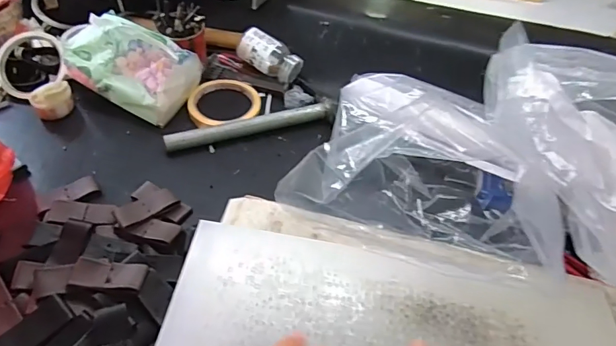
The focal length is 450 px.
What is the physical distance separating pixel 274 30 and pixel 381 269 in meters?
0.39

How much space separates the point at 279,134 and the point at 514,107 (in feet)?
0.93

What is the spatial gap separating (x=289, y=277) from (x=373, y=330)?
78 millimetres

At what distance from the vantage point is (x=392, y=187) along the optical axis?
0.52 meters

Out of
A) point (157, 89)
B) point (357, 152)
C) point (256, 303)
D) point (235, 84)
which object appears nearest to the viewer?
point (256, 303)

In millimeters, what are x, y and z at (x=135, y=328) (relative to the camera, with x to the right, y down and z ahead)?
(-146, 130, 381)

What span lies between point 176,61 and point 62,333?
0.32 m

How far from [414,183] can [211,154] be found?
24.1cm

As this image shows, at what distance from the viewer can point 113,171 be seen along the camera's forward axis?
0.50 meters

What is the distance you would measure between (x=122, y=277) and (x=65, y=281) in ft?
0.15

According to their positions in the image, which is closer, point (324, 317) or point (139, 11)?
point (324, 317)

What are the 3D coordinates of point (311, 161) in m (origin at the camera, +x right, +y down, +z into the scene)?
(0.002, -0.011, 0.407)

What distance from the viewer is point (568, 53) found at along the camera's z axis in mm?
365

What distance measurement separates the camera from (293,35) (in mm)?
630

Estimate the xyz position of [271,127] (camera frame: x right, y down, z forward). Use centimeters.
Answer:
(-4.7, -5.8, 55.8)

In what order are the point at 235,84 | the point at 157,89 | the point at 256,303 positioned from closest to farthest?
the point at 256,303
the point at 157,89
the point at 235,84

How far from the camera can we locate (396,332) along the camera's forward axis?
36.7 cm

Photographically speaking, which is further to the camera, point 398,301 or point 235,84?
point 235,84

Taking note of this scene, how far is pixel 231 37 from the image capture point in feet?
2.13

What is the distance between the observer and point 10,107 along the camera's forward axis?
549mm

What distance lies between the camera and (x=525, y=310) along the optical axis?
39.3 cm

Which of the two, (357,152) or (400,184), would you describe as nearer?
(357,152)

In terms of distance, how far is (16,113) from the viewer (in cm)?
54.8
